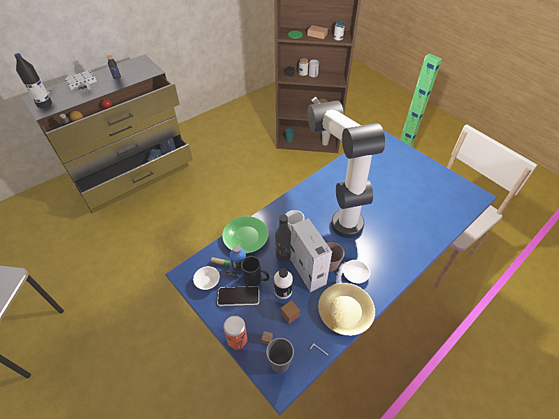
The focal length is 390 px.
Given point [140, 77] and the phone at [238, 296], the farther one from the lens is point [140, 77].
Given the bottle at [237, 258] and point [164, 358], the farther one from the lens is point [164, 358].
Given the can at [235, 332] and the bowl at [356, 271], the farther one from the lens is the bowl.
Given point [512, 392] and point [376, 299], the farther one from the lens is point [512, 392].
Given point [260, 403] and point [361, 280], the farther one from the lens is point [260, 403].
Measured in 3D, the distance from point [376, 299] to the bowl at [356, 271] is 0.13m.
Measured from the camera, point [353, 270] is 1.46m away.
